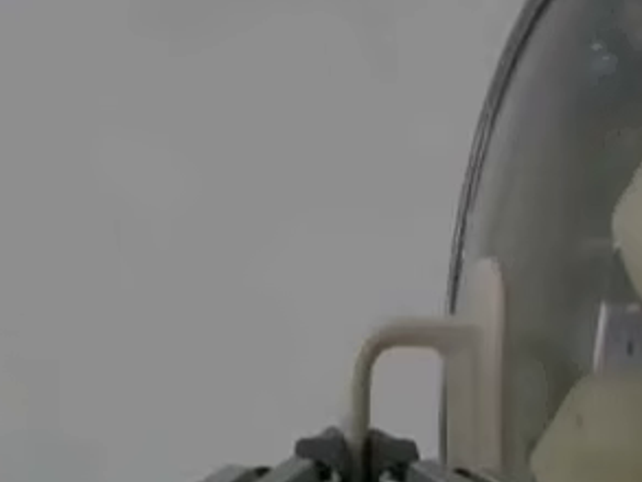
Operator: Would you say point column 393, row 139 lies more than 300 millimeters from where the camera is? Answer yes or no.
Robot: Yes.
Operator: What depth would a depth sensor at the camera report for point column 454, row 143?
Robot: 514 millimeters.
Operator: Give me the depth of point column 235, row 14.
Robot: 502 millimeters.
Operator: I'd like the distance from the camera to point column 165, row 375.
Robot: 474 millimeters.
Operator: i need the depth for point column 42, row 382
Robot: 467 millimeters.
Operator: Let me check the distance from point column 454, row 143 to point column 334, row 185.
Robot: 92 millimeters.
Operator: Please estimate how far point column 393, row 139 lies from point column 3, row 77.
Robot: 266 millimeters.
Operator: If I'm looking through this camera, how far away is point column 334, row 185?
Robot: 500 millimeters.
